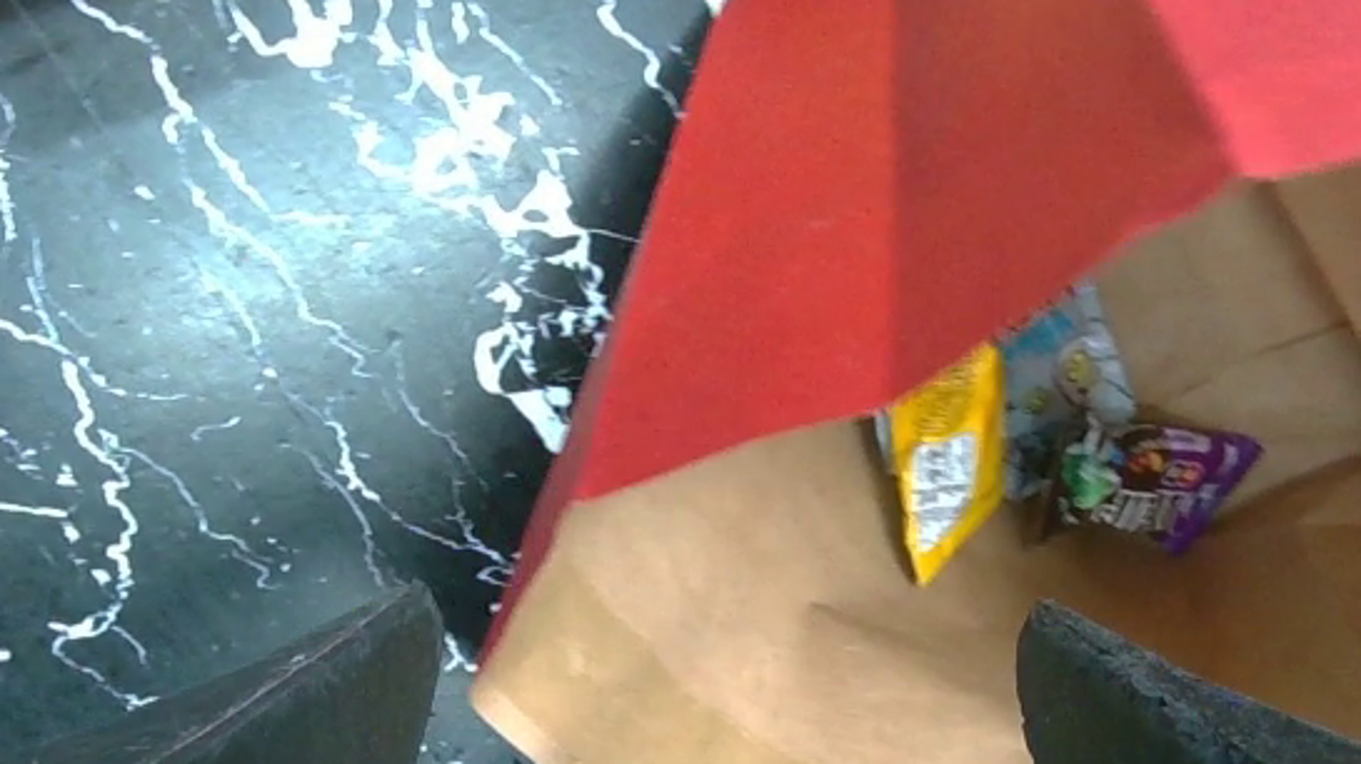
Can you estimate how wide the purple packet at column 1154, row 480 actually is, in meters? 0.044 m
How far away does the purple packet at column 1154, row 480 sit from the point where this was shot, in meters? 0.373 m
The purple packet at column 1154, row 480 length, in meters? 0.067 m
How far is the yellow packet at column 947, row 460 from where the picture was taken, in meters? 0.334 m
